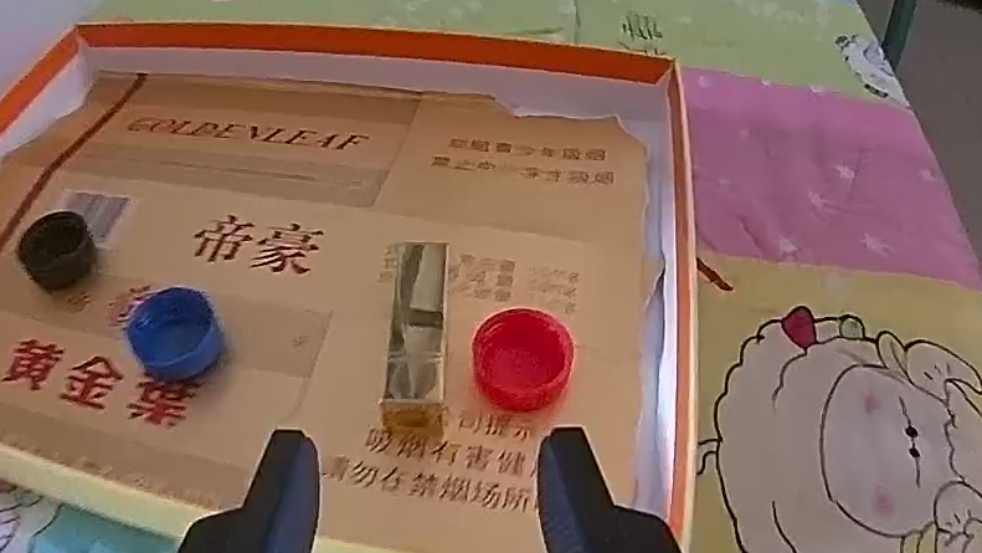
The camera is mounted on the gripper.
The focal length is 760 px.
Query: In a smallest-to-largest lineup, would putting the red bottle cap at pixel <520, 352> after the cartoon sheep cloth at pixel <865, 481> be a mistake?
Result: yes
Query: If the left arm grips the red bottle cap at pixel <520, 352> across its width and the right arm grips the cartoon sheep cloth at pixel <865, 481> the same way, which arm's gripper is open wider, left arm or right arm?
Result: right arm
